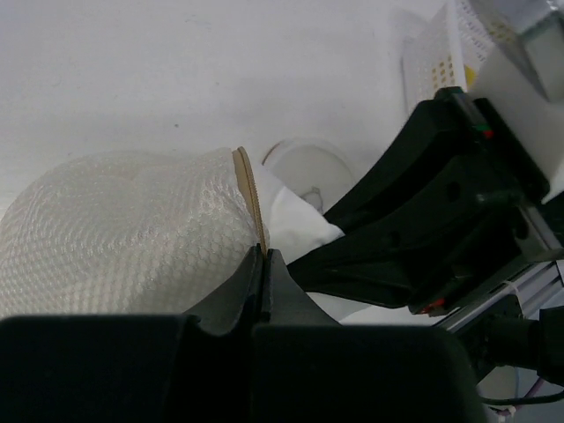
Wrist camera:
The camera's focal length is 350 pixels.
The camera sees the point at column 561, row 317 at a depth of 39.6 cm.
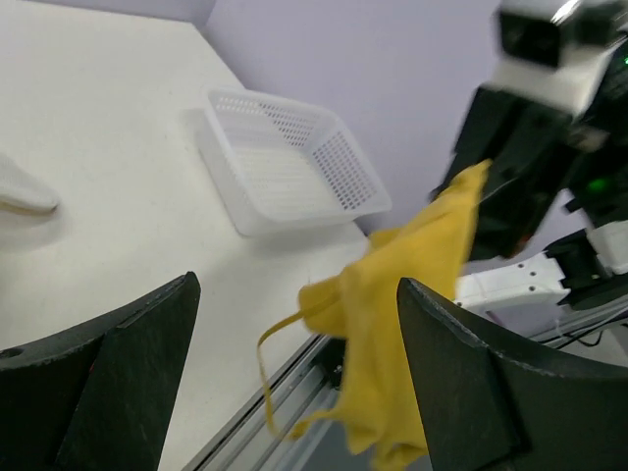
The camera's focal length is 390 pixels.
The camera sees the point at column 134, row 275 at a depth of 47.3 cm.
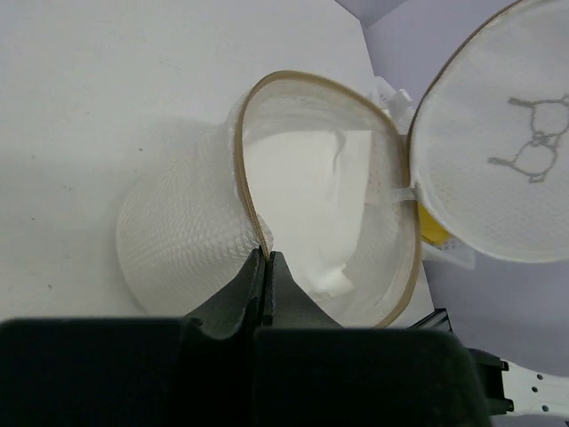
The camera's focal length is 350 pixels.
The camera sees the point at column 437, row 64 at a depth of 76.9 cm.
